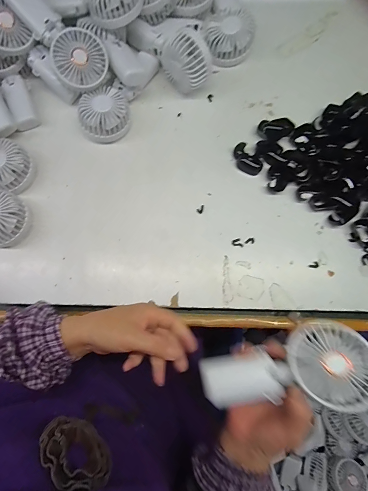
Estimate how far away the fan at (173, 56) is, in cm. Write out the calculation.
Endpoints: (129, 44), (207, 44)
True size: about 13.3 cm
Size in pixels = 207 - 129 = 78 px
Focal length: about 270 px
Depth = focal length * true size / size in pixels = 270 * 13.3 / 78 = 46.0 cm
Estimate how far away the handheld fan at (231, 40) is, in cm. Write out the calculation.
Endpoints: (229, 7), (229, 67)
True size: about 10.9 cm
Size in pixels = 67 - 7 = 60 px
Depth = focal length * true size / size in pixels = 270 * 10.9 / 60 = 49.0 cm
